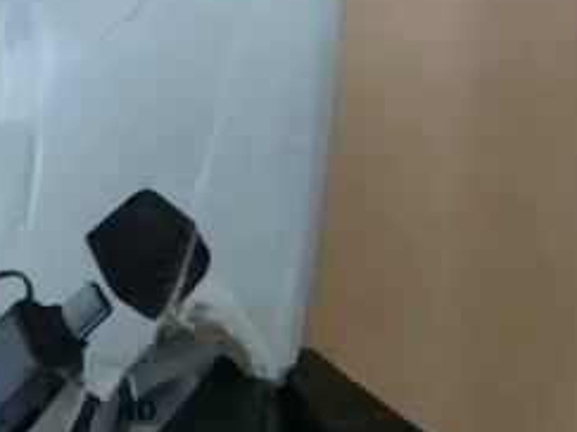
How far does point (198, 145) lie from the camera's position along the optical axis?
10.0 centimetres

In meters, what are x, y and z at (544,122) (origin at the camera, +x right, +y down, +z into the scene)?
(0.051, -0.019, 0.163)

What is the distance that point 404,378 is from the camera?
6.30 inches

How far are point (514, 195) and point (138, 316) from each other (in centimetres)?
9.2

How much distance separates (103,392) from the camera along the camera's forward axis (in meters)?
0.099

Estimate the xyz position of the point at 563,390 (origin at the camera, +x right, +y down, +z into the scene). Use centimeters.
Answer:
(5.8, 3.7, 16.9)

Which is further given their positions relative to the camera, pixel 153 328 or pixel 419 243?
pixel 419 243

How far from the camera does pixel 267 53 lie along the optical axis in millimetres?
101

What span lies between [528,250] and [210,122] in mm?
89

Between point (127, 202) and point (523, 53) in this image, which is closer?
point (127, 202)

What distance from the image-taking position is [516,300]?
164mm

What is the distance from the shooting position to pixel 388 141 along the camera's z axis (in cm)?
15.5

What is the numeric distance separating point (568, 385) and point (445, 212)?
0.047 m

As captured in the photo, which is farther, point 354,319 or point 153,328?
point 354,319

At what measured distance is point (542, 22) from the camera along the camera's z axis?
0.161 meters

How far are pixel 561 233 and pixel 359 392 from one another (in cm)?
9.1

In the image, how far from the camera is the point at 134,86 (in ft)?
0.324

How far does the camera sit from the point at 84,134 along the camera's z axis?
9.8 centimetres

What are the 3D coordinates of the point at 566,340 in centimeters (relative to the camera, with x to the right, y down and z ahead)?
(5.8, 2.6, 16.8)

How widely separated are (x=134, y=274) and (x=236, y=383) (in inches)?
0.81
